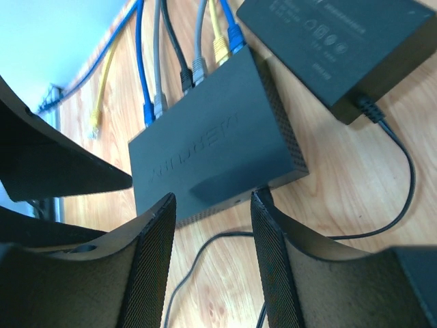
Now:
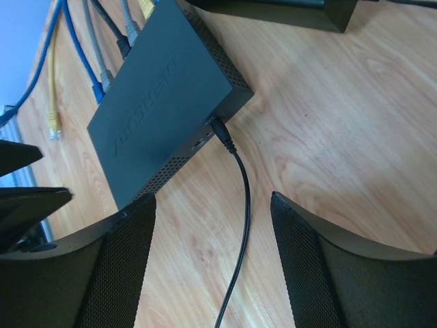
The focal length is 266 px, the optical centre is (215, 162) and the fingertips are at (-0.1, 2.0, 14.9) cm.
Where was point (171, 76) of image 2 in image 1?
[229, 130]
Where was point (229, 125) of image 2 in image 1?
[275, 193]
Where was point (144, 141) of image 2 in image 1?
[184, 181]
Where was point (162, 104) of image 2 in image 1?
[213, 153]
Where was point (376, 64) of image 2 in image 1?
out of view
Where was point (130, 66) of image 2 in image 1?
[189, 103]
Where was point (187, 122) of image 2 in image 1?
[234, 182]
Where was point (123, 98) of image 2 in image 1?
[173, 131]
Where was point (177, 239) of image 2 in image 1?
[190, 282]
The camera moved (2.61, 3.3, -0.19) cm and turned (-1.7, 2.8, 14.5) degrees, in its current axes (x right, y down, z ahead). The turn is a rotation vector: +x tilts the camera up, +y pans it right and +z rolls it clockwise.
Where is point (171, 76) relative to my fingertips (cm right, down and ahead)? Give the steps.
In image 1: (229, 130)
Lens distortion: small
Corrected for the turn = (229, 130) rotated by (1.7, -2.8, -14.5) degrees = (207, 121)
Disparity in y = 121 - 76 = 45 px
Pixels from centre = 121 - 162 = -41 px
Depth = (focal length * move down - pixels from centre * move ahead) / disparity = (266 * 3.3 - (-41) * (-0.19)) / 45 = (877.8 - 7.79) / 45 = 870.01 / 45 = 19.3 cm
Right of the camera = (x - centre x) * depth / focal length = (171 - 215) * 19.3 / 266 = -3.2 cm
Down from the camera = (y - centre y) * depth / focal length = (76 - 162) * 19.3 / 266 = -6.2 cm
From the fingertips = (right, down, depth) - fingertips = (-3.2, -6.2, 19.3) - (-0.1, 2.0, 14.9) = (-3.1, -8.2, 4.4) cm
Is that point where the fingertips would close? no
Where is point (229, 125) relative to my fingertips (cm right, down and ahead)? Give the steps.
In image 1: (275, 193)
Lens distortion: small
Corrected for the turn = (275, 193) rotated by (1.7, -2.8, -14.5) degrees = (266, 171)
Disparity in y = 171 - 125 = 46 px
Pixels from centre = 171 - 162 = 9 px
Depth = (focal length * move down - pixels from centre * move ahead) / disparity = (266 * 3.3 - 9 * (-0.19)) / 46 = (877.8 - (-1.71)) / 46 = 879.51 / 46 = 19.1 cm
Right of the camera = (x - centre x) * depth / focal length = (229 - 215) * 19.1 / 266 = 1.0 cm
Down from the camera = (y - centre y) * depth / focal length = (125 - 162) * 19.1 / 266 = -2.7 cm
From the fingertips = (right, down, depth) - fingertips = (1.0, -2.7, 19.1) - (-0.1, 2.0, 14.9) = (1.1, -4.7, 4.2) cm
Is that point where the fingertips would close? no
